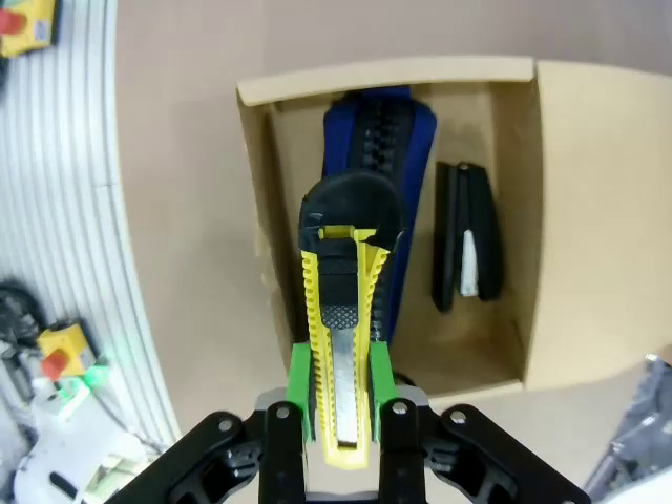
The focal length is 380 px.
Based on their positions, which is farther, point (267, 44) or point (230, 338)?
point (230, 338)

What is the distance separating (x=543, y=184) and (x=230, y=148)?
236 mm

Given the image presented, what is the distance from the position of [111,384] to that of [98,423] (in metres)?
0.076

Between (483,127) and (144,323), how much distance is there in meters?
0.512

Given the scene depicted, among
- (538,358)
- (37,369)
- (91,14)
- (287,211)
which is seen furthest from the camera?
(37,369)

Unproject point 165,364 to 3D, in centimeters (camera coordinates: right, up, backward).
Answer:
(-18.6, -11.5, -37.3)

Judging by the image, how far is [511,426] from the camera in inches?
15.42

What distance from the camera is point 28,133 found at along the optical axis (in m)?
0.414

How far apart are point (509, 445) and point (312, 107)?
0.888 feet

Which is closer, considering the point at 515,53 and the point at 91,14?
the point at 515,53

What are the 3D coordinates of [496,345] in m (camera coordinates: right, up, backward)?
(0.143, -0.078, -0.315)

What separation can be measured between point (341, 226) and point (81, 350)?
1.869 ft

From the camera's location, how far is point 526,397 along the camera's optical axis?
37.5cm

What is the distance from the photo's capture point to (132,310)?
0.507m

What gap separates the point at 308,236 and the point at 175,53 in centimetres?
25.2

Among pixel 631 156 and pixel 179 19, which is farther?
pixel 179 19

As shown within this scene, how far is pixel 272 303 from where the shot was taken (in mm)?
253

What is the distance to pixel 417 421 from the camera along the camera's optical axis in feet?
0.314

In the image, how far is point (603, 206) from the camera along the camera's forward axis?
8.27 inches

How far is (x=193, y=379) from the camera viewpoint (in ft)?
1.240

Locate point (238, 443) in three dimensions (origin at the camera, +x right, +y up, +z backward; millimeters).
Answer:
(-26, -50, -92)

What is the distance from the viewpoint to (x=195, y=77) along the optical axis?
27.4 centimetres

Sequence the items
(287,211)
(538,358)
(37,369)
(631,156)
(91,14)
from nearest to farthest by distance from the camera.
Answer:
(631,156) < (538,358) < (287,211) < (91,14) < (37,369)
